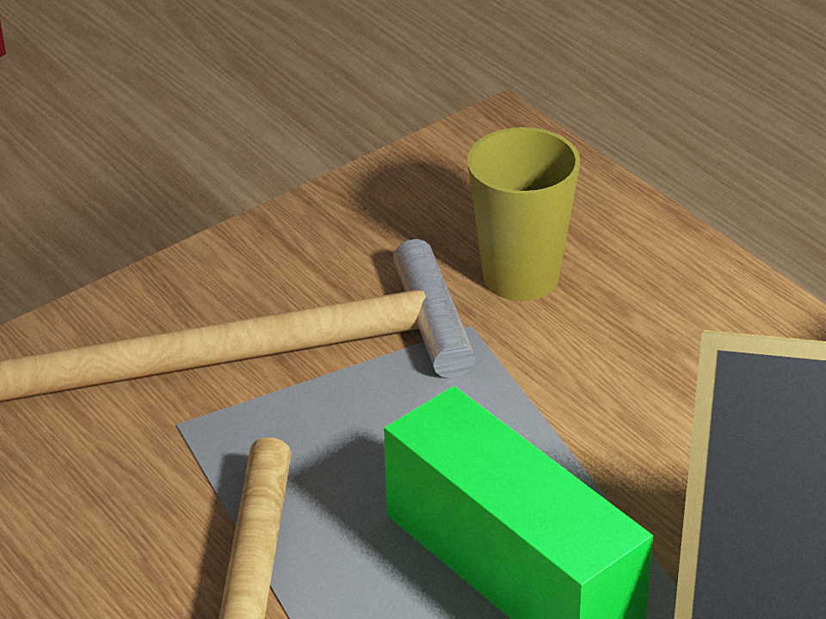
| foreground pick, the block seen at (512, 517) vs the hammer seen at (263, 336) | the block |
| d_depth(the point at (662, 17), the point at (440, 318)) | 1.51 m |
| proximity winner the point at (350, 307) vs the point at (797, 345) | the point at (797, 345) |
| farther target (the point at (529, 45), the cup seen at (522, 217)) | the point at (529, 45) |
| depth of the point at (58, 119) | 2.63 m |
| the point at (77, 352) z-depth | 1.26 m |
| point-to-point distance the hammer seen at (263, 336)–the point at (440, 318) | 0.11 m |
| the block seen at (512, 517) / the cup seen at (522, 217) distance | 0.26 m |
